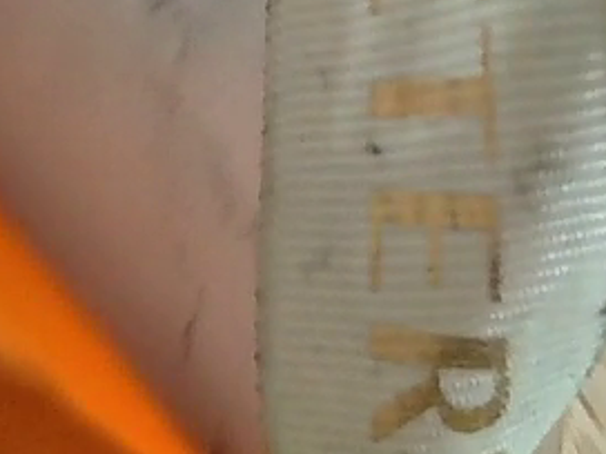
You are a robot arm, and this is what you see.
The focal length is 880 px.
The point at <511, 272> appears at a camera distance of 0.06 metres.
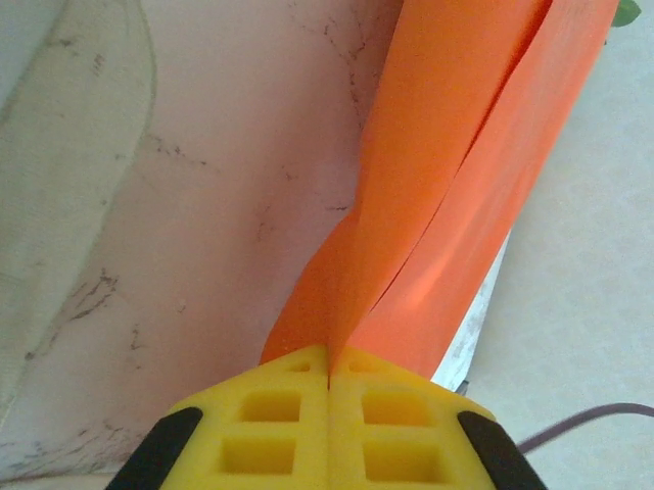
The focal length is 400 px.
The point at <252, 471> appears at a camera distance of 0.06 metres.
